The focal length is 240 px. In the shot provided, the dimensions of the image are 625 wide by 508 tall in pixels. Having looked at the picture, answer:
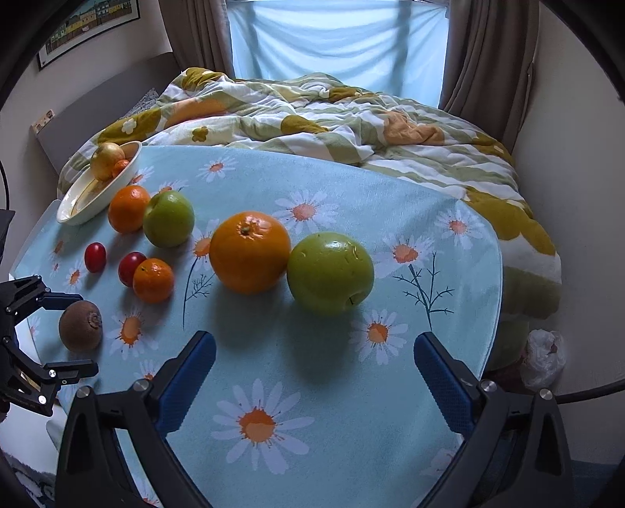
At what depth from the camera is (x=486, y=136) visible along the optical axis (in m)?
0.672

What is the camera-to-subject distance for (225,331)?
0.160m

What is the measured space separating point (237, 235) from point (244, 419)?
11.8cm

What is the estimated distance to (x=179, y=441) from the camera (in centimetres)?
11.3

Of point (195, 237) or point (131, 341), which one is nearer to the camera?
point (131, 341)

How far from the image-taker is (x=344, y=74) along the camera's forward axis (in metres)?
1.053

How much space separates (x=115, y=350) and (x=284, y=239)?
0.179 m

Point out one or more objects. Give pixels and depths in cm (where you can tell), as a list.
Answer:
- rumpled quilt (352, 113)
- small mandarin (153, 280): 15.2 cm
- green apple (330, 272): 13.0 cm
- pale blue daisy-print cloth (344, 391): 13.6 cm

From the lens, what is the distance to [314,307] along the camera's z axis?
0.141 meters

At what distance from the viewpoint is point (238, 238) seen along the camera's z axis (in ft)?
0.470

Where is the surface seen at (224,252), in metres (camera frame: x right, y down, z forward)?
(-0.056, -0.010, 0.145)

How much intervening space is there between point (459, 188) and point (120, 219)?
58.9cm

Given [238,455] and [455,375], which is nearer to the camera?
[455,375]

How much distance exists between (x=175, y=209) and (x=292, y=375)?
0.159m

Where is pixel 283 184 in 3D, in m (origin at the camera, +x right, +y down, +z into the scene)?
(-0.032, -0.088, 0.244)

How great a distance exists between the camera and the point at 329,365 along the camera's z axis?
0.478 feet

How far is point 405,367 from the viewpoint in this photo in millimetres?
141

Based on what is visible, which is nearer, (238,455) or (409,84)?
(238,455)
